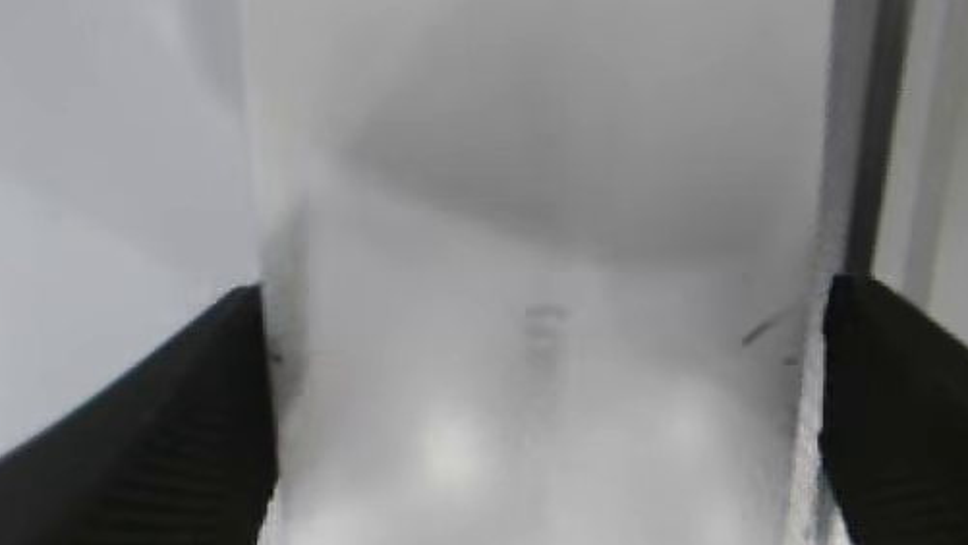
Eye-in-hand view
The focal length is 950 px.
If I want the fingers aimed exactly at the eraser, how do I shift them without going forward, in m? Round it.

Roughly 0.00 m left and 0.03 m up.

